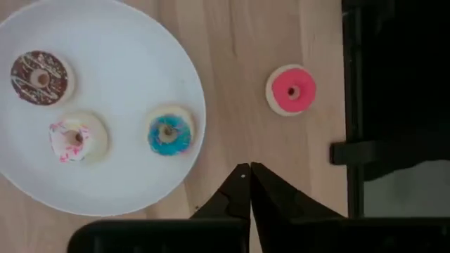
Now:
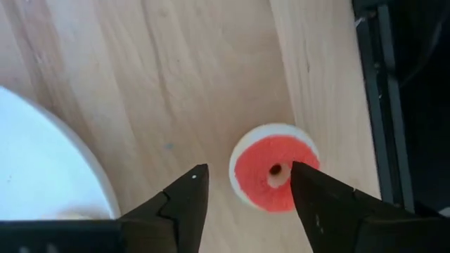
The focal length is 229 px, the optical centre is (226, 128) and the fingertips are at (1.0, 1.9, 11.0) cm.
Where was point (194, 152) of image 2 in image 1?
[245, 78]
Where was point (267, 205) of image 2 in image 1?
[288, 109]
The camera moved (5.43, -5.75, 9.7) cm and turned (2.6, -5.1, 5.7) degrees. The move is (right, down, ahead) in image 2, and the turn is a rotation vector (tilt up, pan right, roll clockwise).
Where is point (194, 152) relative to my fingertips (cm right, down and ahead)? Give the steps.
Match in image 1: (245, 78)
Lens distortion: small
Corrected for the turn = (245, 78) rotated by (-2.6, 5.1, -5.7) degrees = (261, 86)
Disparity in x = 261 - 194 = 67 px
Pixels from centre = 261 - 226 = 35 px
Depth = (focal length * move right - pixels from centre * move ahead) / disparity = (229 * 5.43 - 35 * 9.7) / 67 = (1243.47 - 339.5) / 67 = 903.97 / 67 = 13.5 cm
Right of the camera = (x - centre x) * depth / focal length = (194 - 226) * 13.5 / 229 = -1.9 cm
Down from the camera = (y - centre y) * depth / focal length = (152 - 128) * 13.5 / 229 = 1.4 cm
Offset = (right, down, depth) - fingertips = (-1.9, 1.4, 13.5) - (1.0, 1.9, 11.0) = (-2.9, -0.5, 2.5) cm
Would the fingertips close on that exact spot? no
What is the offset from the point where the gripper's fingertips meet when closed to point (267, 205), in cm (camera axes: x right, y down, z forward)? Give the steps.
Match in image 1: (288, 109)
Lens distortion: small
Corrected for the turn = (288, 109) rotated by (-2.6, 5.1, -5.7) degrees = (308, 112)
Disparity in y = 112 - 205 = -93 px
Pixels from centre = 112 - 128 = -16 px
Depth = (focal length * move down - pixels from centre * move ahead) / disparity = (229 * (-5.75) - (-16) * 9.7) / (-93) = (-1316.75 - (-155.2)) / (-93) = -1161.55 / (-93) = 12.5 cm
Right of the camera = (x - centre x) * depth / focal length = (267 - 226) * 12.5 / 229 = 2.2 cm
Down from the camera = (y - centre y) * depth / focal length = (205 - 128) * 12.5 / 229 = 4.2 cm
Offset = (right, down, depth) - fingertips = (2.2, 4.2, 12.5) - (1.0, 1.9, 11.0) = (1.2, 2.3, 1.5) cm
Would the fingertips close on that exact spot? no
